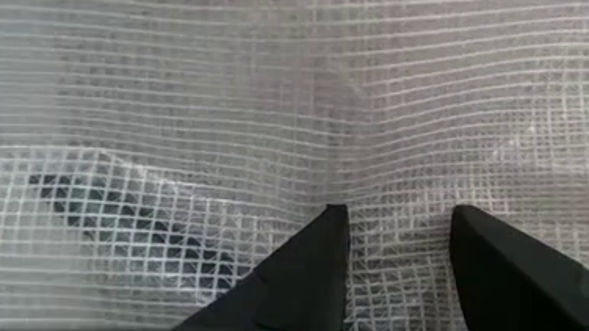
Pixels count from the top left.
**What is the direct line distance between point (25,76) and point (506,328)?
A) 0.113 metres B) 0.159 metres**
A) 0.113 metres

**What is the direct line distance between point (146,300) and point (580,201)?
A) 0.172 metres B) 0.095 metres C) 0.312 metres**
B) 0.095 metres

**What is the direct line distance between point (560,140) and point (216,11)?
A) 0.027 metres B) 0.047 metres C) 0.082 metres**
C) 0.082 metres

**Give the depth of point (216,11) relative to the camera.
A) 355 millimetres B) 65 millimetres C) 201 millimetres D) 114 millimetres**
D) 114 millimetres

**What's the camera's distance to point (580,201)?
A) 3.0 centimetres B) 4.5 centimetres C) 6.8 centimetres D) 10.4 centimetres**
D) 10.4 centimetres

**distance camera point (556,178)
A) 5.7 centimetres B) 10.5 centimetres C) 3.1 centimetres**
B) 10.5 centimetres

